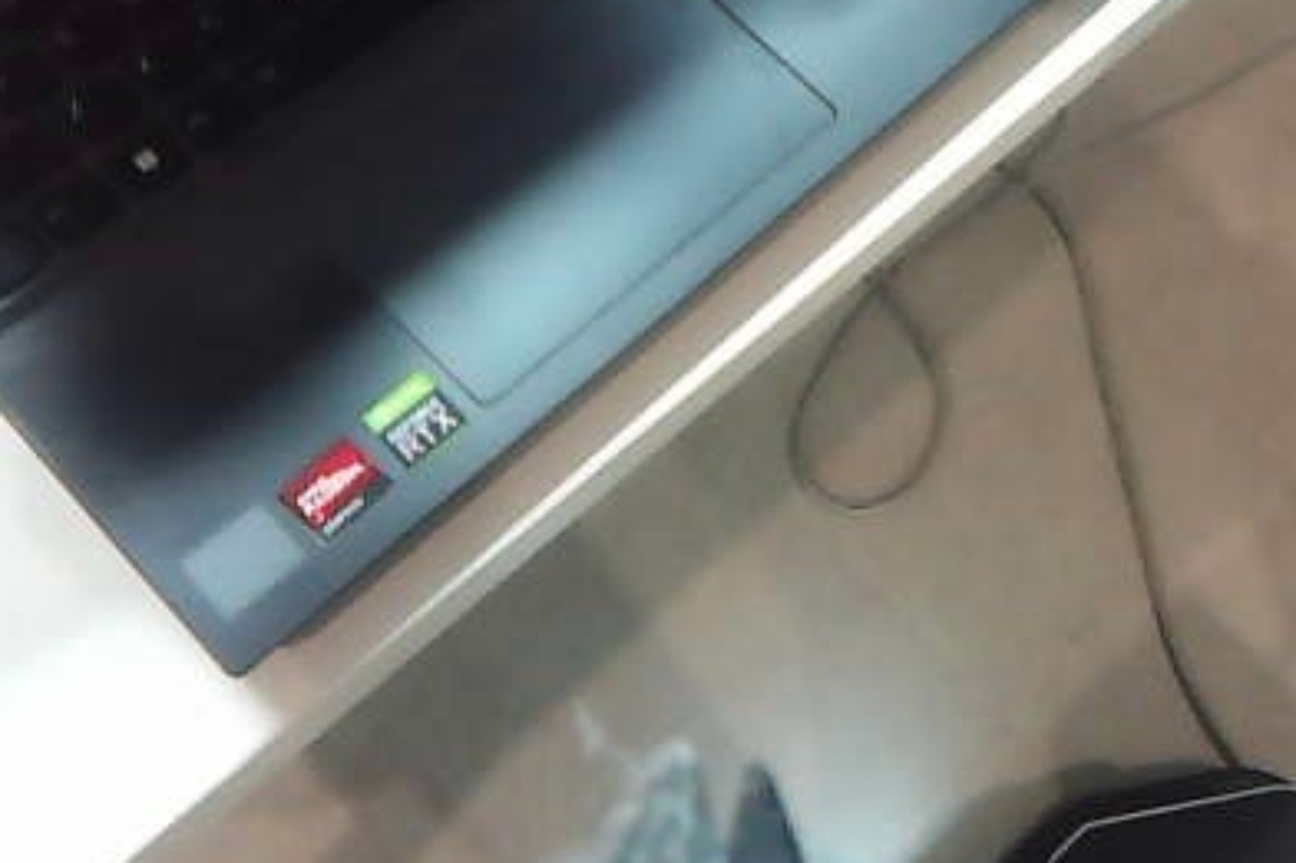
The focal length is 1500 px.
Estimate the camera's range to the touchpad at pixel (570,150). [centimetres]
Close to 38.4 cm.
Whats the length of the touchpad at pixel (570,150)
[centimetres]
11.6 cm end to end.
